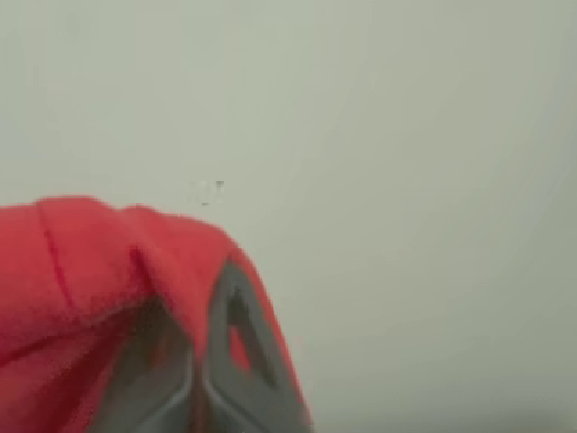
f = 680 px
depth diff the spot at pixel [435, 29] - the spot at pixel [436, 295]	-13.6cm
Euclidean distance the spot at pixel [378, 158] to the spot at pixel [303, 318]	15.8cm
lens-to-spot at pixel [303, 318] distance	60.5cm
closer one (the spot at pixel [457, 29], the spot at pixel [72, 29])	The spot at pixel [72, 29]
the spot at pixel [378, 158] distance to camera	55.7cm
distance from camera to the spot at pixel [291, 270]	56.8cm
